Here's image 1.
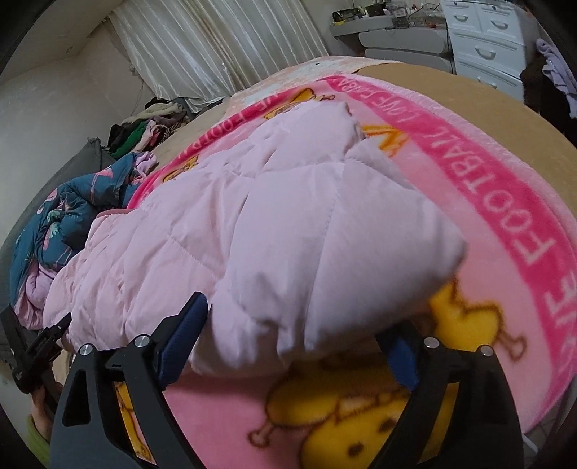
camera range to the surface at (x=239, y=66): 1.98 metres
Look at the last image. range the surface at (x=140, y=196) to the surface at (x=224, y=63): 2.21 metres
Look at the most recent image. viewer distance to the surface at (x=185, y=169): 0.63 metres
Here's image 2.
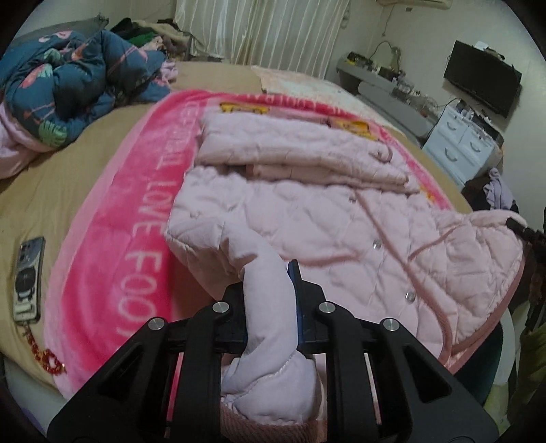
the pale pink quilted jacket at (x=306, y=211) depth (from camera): 0.30 metres
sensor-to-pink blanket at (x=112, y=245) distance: 0.22 metres
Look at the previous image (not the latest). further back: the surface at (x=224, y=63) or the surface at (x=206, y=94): The surface at (x=206, y=94)
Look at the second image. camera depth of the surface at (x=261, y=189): 0.32 metres
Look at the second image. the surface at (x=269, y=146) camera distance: 0.32 metres
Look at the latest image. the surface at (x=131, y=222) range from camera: 0.25 metres
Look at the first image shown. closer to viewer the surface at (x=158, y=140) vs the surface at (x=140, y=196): The surface at (x=140, y=196)
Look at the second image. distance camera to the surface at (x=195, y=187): 0.28 metres
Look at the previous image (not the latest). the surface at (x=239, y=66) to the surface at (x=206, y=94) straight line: 0.55 metres
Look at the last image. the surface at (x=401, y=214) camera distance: 0.35 metres
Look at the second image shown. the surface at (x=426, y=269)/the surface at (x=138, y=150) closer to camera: The surface at (x=426, y=269)
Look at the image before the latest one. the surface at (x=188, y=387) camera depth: 0.17 metres
